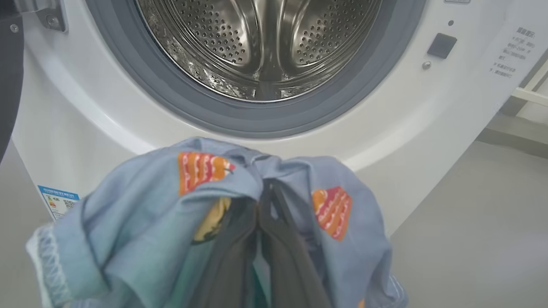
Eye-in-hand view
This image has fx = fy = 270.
The picture puts the point at column 132, row 98 at a depth of 31 cm.
In camera coordinates, the point at column 431, row 261 has a depth of 62 cm.
Checking the point at column 425, row 222 against the point at column 3, row 127, the one with less depth is the point at column 3, row 127.
By my estimate, the point at column 436, row 150 is 32 cm from the camera.
Of the point at column 546, row 151 and the point at column 276, row 145, the one sitting further away is the point at column 546, row 151.
